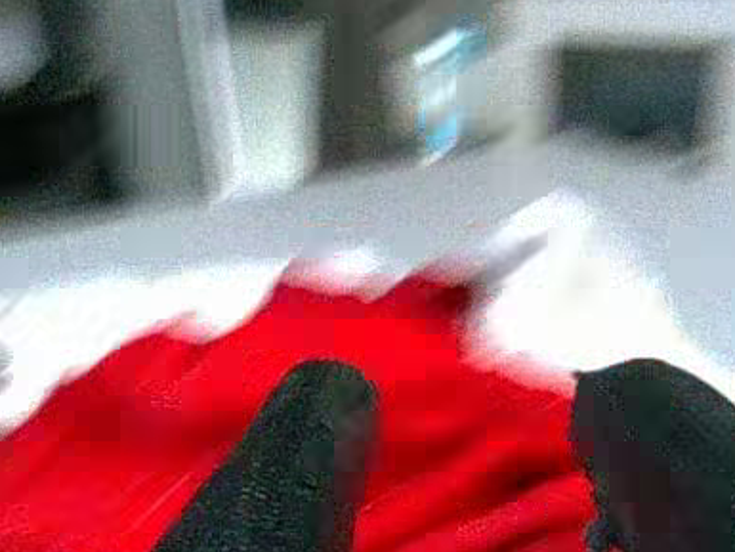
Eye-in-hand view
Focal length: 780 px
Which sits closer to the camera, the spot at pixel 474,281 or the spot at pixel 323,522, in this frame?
That would be the spot at pixel 323,522.
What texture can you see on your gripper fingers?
They have a rough, grainy-looking dark surface.
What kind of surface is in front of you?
It is a pale, white-to-grey surface, blurred by motion.
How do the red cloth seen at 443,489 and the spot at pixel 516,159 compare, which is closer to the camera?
the red cloth seen at 443,489
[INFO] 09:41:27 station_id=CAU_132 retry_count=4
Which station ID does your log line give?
CAU_132
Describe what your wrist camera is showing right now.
Your two dark gripper fingers reach in from the bottom over a bright red, rumpled cloth, with bright white areas beside it. Behind that is a pale grey surface, and the background has blurry dark and light shapes with a small patch of light blue. The whole view is smeared by motion.
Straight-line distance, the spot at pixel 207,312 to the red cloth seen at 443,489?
Best guess: 34.8 cm.
